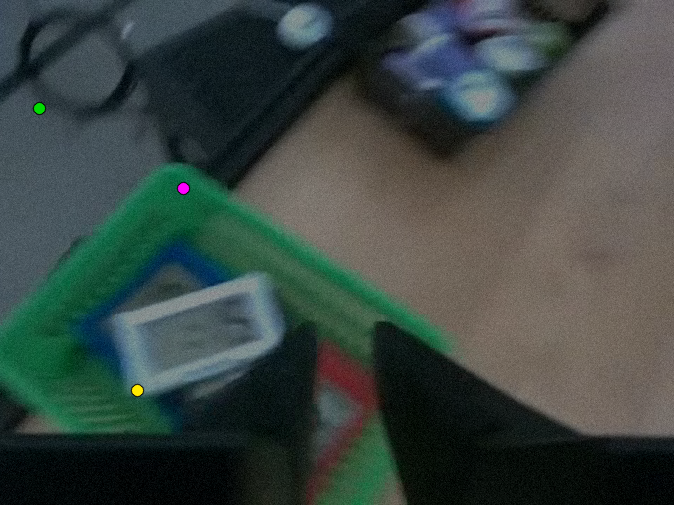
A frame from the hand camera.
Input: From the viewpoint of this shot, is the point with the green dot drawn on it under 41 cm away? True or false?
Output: false
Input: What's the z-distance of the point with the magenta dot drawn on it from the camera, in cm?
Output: 19.2
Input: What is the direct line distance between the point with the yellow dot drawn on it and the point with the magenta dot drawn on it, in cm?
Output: 8.5
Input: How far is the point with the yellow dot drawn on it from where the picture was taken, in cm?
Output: 16.8
